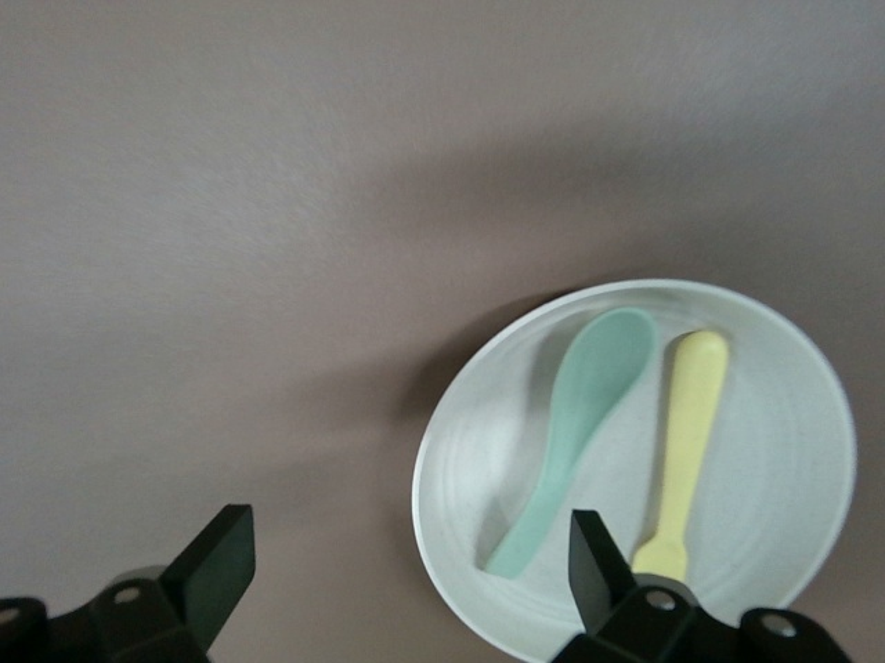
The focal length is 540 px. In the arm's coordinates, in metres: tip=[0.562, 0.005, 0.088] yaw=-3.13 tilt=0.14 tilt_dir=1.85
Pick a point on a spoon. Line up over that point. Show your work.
Spoon: at (610, 352)
Where the gripper would land: (417, 425)
Error right in the picture: about 0.085 m
Error up in the picture: about 0.038 m
Picture right, in the arm's axes = (cos(yaw), sin(yaw)) = (cos(-3.13), sin(-3.13)) = (-1.000, -0.012)
Picture up, in the arm's axes = (-sin(yaw), cos(yaw)) = (0.012, -1.000)
Move = error right * picture right + error up * picture up = 0.085 * (-1.000, -0.012) + 0.038 * (0.012, -1.000) = (-0.085, -0.039) m
Goal = tip + move = (0.562, 0.005) + (-0.085, -0.039) = (0.477, -0.034) m
Distance to move = sqrt((-0.085)^2 + (-0.039)^2) = 0.094 m
Lined up already (within 0.02 m)? 0.094 >= 0.02, so no
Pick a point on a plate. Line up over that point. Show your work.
Plate: at (772, 497)
Where the gripper would land: (417, 425)
Error right in the picture: about 0.176 m
Error up in the picture: about -0.043 m
Picture right, in the arm's axes = (cos(yaw), sin(yaw)) = (cos(-3.13), sin(-3.13)) = (-1.000, -0.012)
Picture up, in the arm's axes = (-sin(yaw), cos(yaw)) = (0.012, -1.000)
Move = error right * picture right + error up * picture up = 0.176 * (-1.000, -0.012) + (-0.043) * (0.012, -1.000) = (-0.177, 0.041) m
Goal = tip + move = (0.562, 0.005) + (-0.177, 0.041) = (0.385, 0.046) m
Distance to move = sqrt((-0.177)^2 + 0.041^2) = 0.182 m
Lined up already (within 0.02 m)? 0.182 >= 0.02, so no
